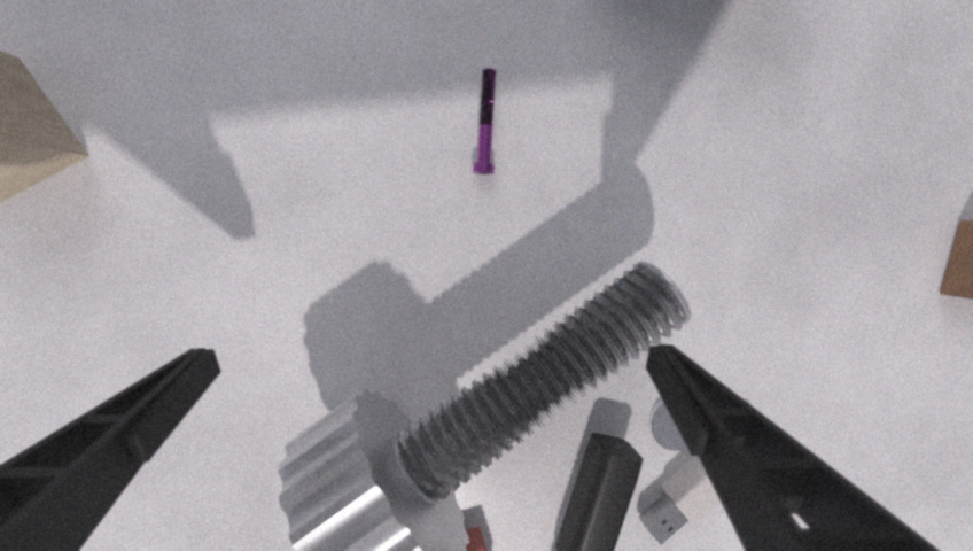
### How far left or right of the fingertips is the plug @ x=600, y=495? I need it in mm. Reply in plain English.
The left/right displacement of the plug @ x=600, y=495 relative to the tool tip is 45 millimetres right.

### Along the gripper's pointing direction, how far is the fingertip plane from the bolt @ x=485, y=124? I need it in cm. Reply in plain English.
Along the tool axis, the bolt @ x=485, y=124 sits beyond the tool tip by 4.9 centimetres.

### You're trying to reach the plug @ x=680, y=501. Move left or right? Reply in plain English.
Horizontally, the plug @ x=680, y=501 is offset from the gripper to the right.

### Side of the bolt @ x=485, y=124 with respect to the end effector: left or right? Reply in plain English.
Measured against the claw, the bolt @ x=485, y=124 lies right.

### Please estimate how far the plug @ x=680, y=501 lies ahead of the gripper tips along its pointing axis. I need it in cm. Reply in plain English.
For the fingertips to be even with the plug @ x=680, y=501, the arm must advance 1.6 centimetres.

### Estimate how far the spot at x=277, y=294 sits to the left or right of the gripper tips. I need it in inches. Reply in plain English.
With respect to the gripper tips, the lateral displacement of the spot at x=277, y=294 is 1.8 inches left.

